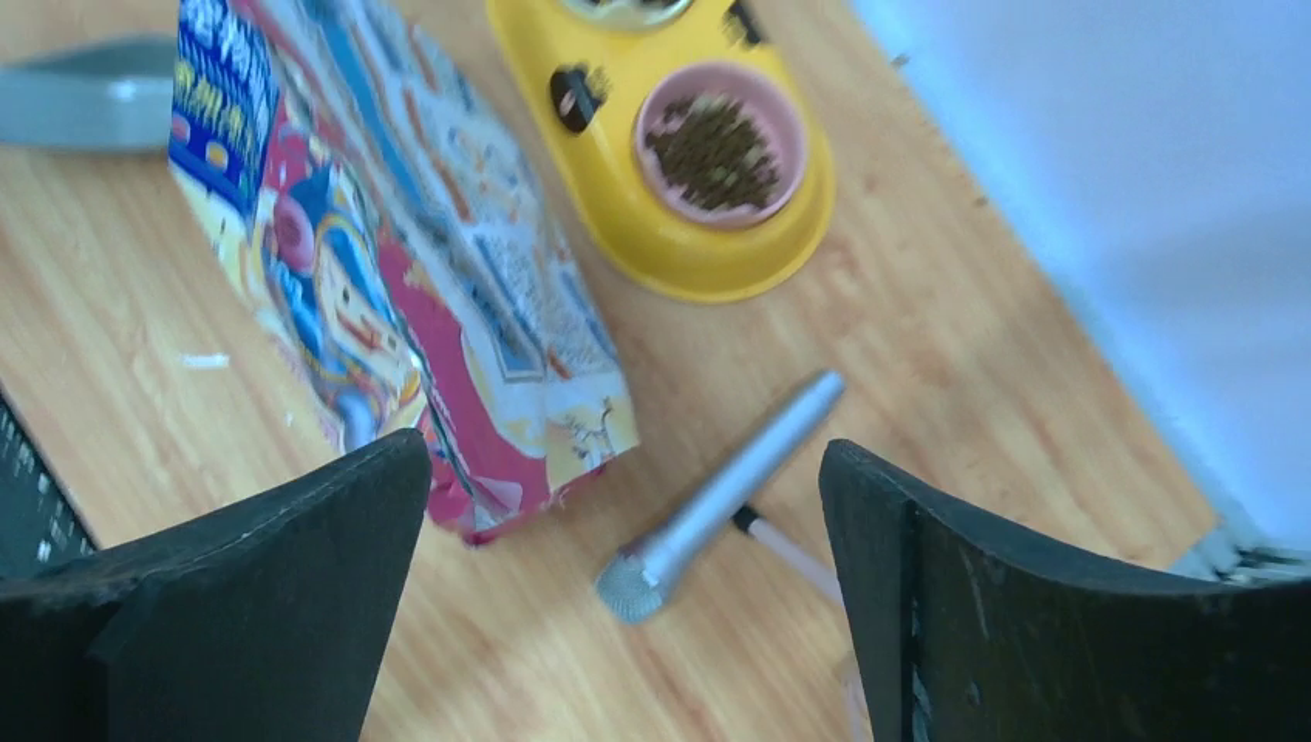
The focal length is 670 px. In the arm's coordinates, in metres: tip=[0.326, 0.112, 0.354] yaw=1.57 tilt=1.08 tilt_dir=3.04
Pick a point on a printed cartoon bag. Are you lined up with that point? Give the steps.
Printed cartoon bag: at (357, 178)
Going straight down, the gripper lands at: (577, 469)
Error right in the image ~ -0.083 m
Error up in the image ~ 0.099 m
Image right, in the arm's axes = (cos(yaw), sin(yaw)) = (cos(1.57), sin(1.57)) = (0.001, 1.000)
Image up, in the arm's axes = (-sin(yaw), cos(yaw)) = (-1.000, 0.001)
Move = error right * image right + error up * image up = -0.083 * (0.001, 1.000) + 0.099 * (-1.000, 0.001) = (-0.099, -0.083) m
Goal = tip + move = (0.326, 0.112) + (-0.099, -0.083) = (0.227, 0.029) m
Length of the move = sqrt((-0.099)**2 + (-0.083)**2) = 0.129 m
Lined up (within 0.02 m)? 0.129 >= 0.02, so no
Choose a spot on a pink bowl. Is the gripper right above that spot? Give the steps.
Pink bowl: at (711, 78)
Going straight down, the gripper lands at: (577, 469)
Error right in the image ~ 0.107 m
Error up in the image ~ 0.299 m
Image right, in the arm's axes = (cos(yaw), sin(yaw)) = (cos(1.57), sin(1.57)) = (0.001, 1.000)
Image up, in the arm's axes = (-sin(yaw), cos(yaw)) = (-1.000, 0.001)
Move = error right * image right + error up * image up = 0.107 * (0.001, 1.000) + 0.299 * (-1.000, 0.001) = (-0.299, 0.107) m
Goal = tip + move = (0.326, 0.112) + (-0.299, 0.107) = (0.027, 0.219) m
Length of the move = sqrt((-0.299)**2 + 0.107**2) = 0.318 m
Lined up (within 0.02 m)? 0.318 >= 0.02, so no
